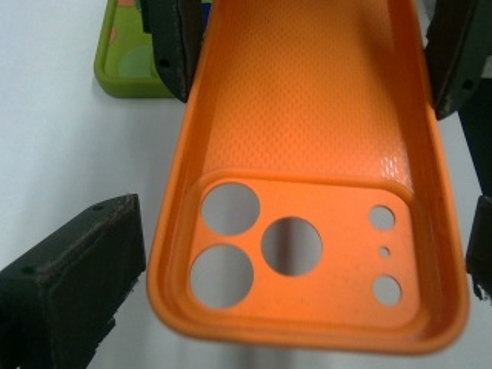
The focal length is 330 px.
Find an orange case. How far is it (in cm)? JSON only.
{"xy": [309, 126], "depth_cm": 10.3}
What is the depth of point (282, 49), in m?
0.116
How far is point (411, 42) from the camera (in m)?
0.114
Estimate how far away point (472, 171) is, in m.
0.200
